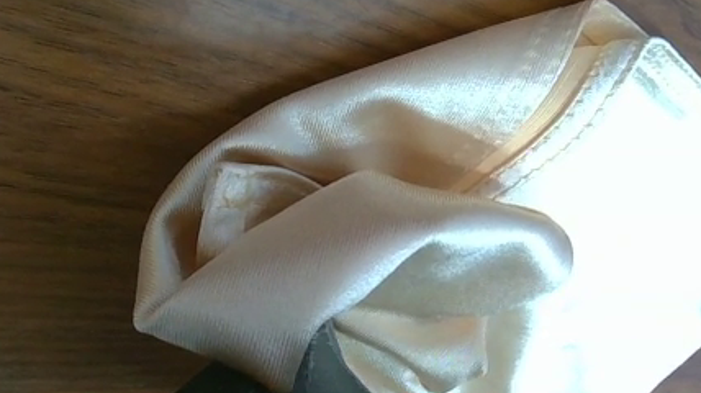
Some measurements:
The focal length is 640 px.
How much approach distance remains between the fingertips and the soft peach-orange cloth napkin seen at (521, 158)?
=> 3.0 cm
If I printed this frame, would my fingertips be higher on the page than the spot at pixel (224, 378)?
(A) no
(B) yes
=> (B)
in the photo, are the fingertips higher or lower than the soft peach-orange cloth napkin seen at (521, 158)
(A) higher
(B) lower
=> (B)
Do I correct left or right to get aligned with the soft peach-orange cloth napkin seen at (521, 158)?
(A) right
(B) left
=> (A)
